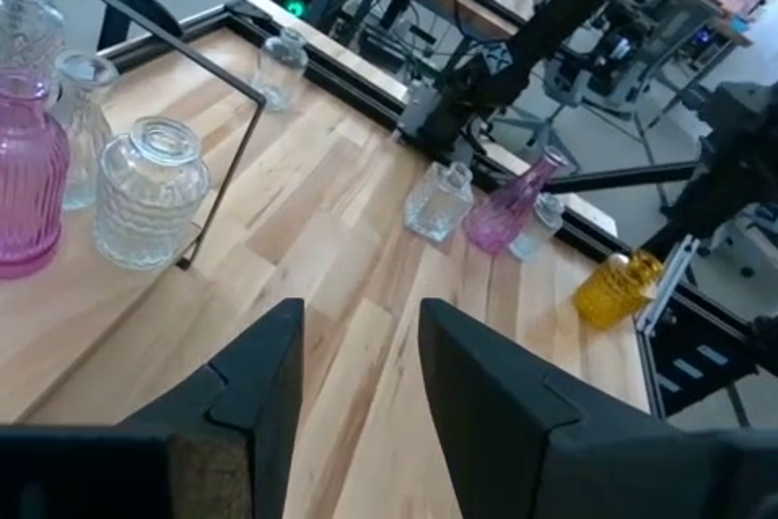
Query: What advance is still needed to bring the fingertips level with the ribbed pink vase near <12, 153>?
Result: ~18.4 cm
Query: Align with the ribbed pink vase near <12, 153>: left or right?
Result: left
